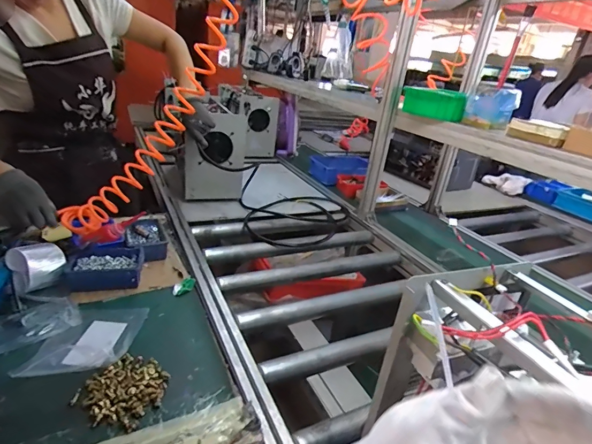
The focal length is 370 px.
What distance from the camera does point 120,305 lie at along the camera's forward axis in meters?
0.741

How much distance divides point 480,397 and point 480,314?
0.181 metres

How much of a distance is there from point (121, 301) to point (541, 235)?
1.656 m

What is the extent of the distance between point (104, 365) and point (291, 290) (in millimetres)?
719

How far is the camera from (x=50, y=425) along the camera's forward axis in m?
0.508

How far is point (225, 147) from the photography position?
128.3 centimetres

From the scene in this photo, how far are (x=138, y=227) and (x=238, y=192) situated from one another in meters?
0.477

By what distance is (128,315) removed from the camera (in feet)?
2.344

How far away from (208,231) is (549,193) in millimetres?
1664

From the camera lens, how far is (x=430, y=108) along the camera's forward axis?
1083 mm

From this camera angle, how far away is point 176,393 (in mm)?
569

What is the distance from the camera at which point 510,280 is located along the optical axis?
0.460m

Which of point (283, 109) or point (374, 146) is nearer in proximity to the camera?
point (374, 146)

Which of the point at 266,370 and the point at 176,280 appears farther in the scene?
the point at 176,280

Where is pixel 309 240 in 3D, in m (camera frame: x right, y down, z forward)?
(0.042, 0.061, 1.170)

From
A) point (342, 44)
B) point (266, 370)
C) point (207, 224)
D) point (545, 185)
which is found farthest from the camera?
point (342, 44)

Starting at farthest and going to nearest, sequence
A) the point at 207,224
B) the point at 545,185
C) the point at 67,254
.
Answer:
the point at 545,185
the point at 207,224
the point at 67,254

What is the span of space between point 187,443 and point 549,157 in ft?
2.896

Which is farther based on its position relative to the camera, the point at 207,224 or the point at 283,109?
the point at 283,109

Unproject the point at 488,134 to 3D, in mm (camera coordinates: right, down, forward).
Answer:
(488, -223, 930)

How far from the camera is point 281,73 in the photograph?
2.286m

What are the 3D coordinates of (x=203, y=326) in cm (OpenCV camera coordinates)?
(-17.9, 20.2, 71.3)

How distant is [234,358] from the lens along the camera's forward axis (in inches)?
26.47
